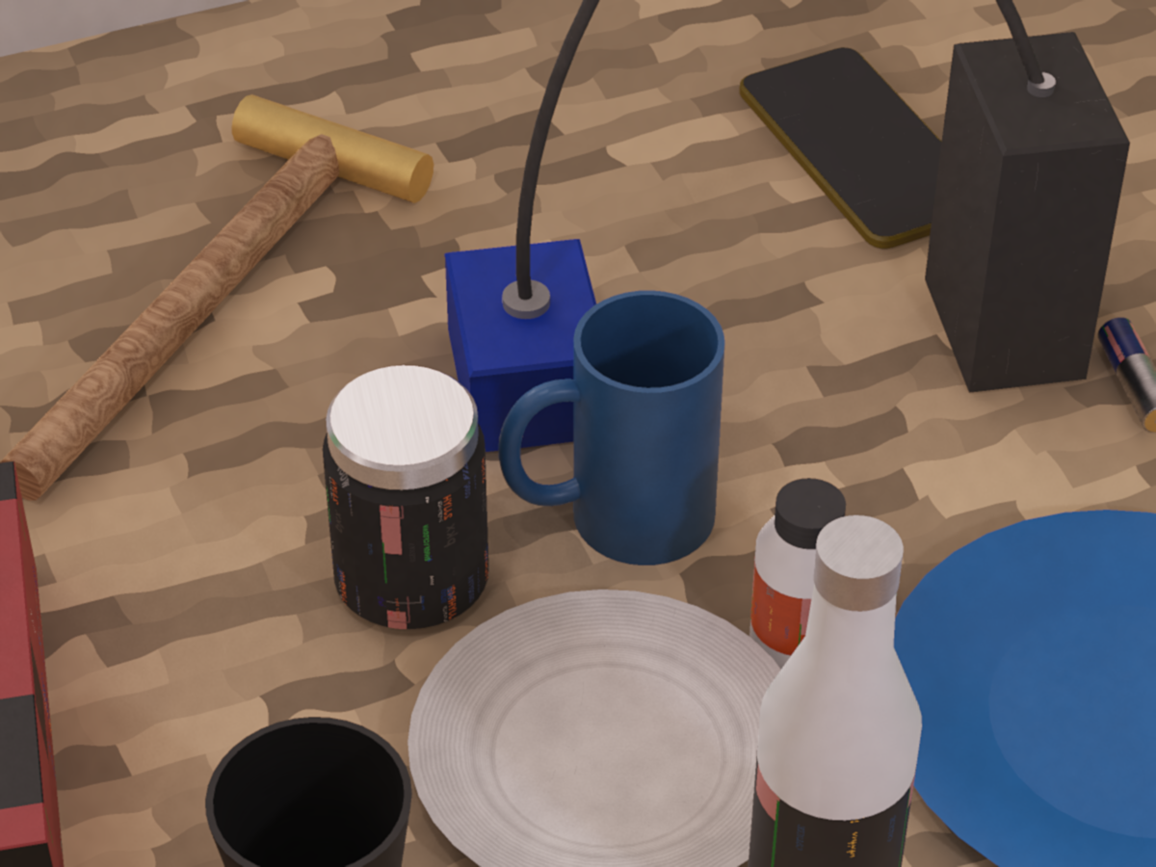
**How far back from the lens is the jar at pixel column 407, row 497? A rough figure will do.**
1149 mm

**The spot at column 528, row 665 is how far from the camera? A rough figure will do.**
1187 mm

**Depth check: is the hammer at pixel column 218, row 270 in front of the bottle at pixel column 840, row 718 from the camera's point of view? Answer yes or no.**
No

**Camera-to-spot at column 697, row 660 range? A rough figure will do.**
1187 mm

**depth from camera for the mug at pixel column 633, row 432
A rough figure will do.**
1181 mm

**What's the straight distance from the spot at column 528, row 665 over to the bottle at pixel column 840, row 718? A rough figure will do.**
249 mm

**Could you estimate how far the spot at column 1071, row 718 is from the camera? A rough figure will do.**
1172 mm

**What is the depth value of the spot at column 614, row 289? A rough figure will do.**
1378 mm

